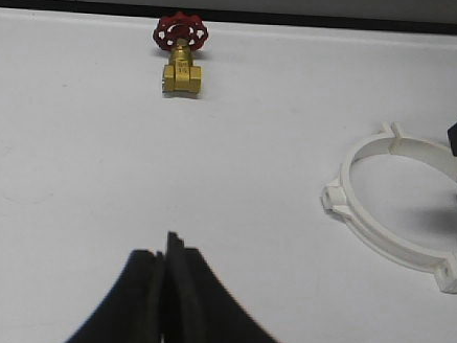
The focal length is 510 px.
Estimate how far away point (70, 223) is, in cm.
37.0
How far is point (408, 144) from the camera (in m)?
0.440
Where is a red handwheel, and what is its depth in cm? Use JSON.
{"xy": [180, 29], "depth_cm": 48.2}
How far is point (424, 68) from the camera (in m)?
0.522
